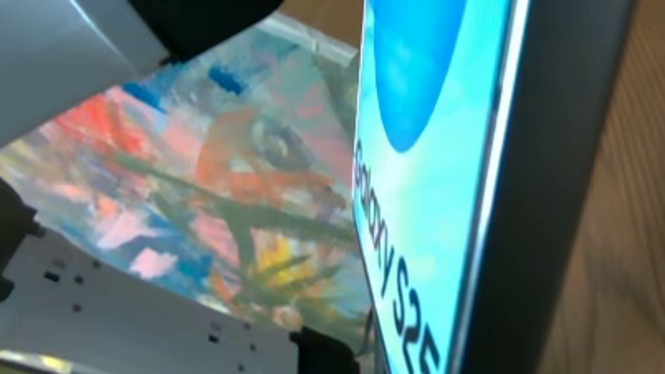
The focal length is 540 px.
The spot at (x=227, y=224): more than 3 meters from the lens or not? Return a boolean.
false

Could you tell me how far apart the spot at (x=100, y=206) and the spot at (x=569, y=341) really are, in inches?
42.3 inches

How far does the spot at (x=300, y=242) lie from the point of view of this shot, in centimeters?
123.4 centimeters

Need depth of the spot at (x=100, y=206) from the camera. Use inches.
47.3 inches

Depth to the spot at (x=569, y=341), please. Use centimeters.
36.0 centimeters

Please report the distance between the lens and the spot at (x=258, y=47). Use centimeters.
87.1 centimeters

